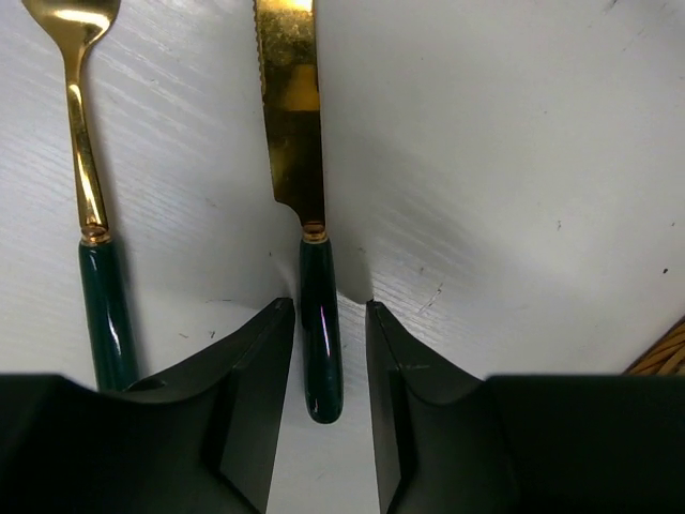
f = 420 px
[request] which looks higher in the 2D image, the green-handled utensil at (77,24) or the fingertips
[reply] the green-handled utensil at (77,24)
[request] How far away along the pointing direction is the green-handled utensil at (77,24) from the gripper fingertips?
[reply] around 2.5 centimeters
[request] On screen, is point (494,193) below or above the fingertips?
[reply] above
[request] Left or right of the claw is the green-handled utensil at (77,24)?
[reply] left
